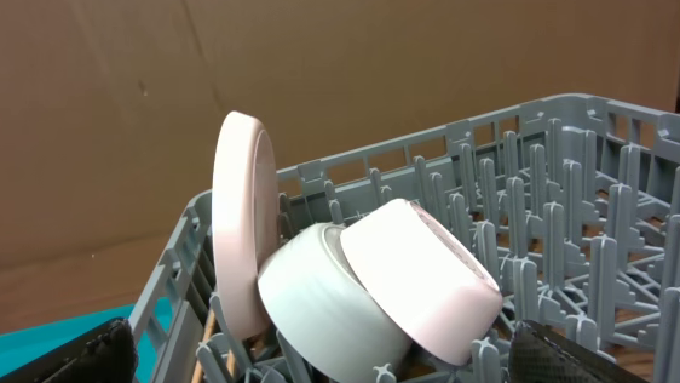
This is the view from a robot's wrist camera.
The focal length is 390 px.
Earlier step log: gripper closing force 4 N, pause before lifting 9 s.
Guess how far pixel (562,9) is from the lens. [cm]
53.3 cm
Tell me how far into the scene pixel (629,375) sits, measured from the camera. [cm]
6.9 cm
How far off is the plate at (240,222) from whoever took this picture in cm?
23.7 cm
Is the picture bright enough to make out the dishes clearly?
Yes, the lighting is good enough to see the dishes clearly.
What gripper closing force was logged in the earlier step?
4 N
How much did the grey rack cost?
I can't tell its price from a photo.
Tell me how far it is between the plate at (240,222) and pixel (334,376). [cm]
10.5 cm
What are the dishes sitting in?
A grey plastic dish rack
